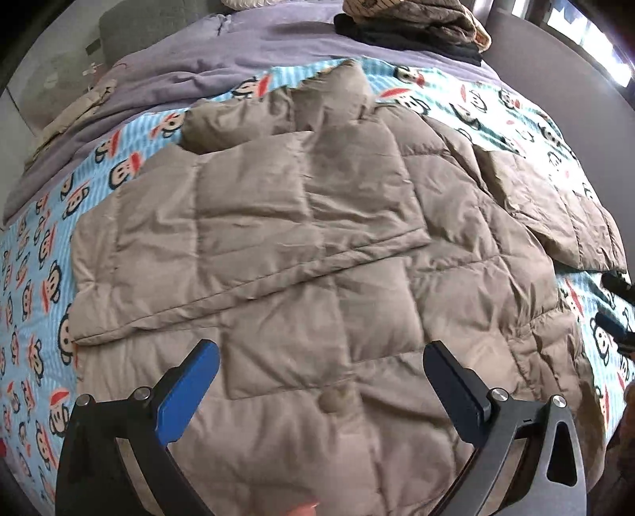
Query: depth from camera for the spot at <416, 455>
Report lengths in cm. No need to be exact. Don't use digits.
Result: Twelve centimetres
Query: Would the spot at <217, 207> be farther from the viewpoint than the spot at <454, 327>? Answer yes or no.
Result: Yes
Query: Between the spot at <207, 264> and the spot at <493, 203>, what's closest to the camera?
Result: The spot at <207, 264>
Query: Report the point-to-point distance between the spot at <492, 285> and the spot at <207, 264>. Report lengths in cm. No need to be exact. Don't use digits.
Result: Twenty-four centimetres
